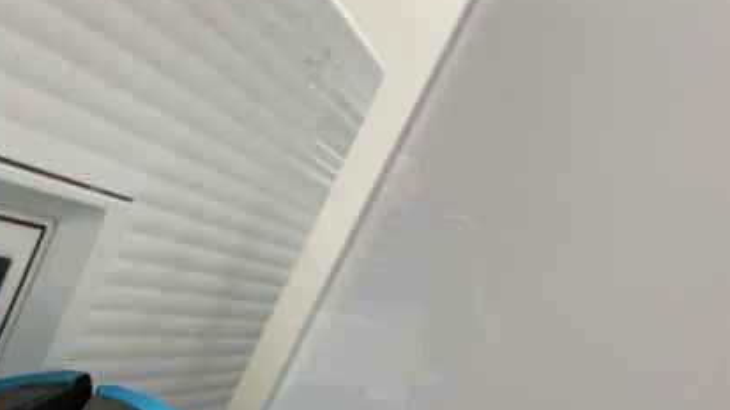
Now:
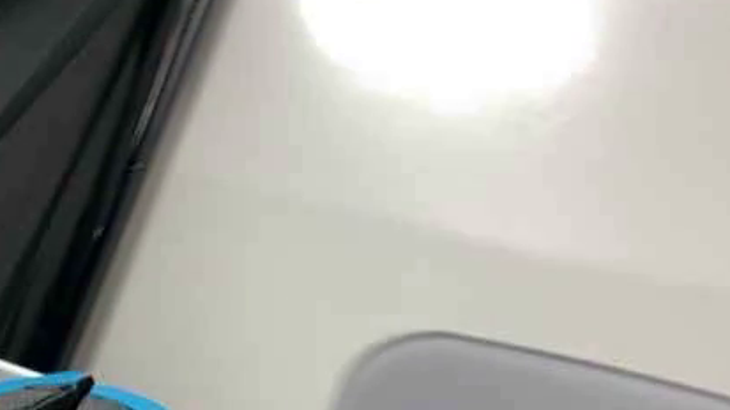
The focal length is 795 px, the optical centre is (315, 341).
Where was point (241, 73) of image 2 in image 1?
out of view
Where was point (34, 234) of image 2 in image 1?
out of view
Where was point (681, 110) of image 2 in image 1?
out of view
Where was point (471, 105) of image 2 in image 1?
out of view
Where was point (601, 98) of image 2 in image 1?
out of view
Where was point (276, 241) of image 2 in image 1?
out of view
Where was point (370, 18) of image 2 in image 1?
out of view
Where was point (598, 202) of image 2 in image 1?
out of view
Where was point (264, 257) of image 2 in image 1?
out of view
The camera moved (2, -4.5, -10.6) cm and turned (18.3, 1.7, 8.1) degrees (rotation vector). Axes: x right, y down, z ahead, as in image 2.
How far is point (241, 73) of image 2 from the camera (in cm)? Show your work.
Match in image 1: out of view, so can't triangulate
Depth by eye ~ 78.8 cm
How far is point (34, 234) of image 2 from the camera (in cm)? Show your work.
Match in image 1: out of view, so can't triangulate
Depth by eye ~ 67.9 cm
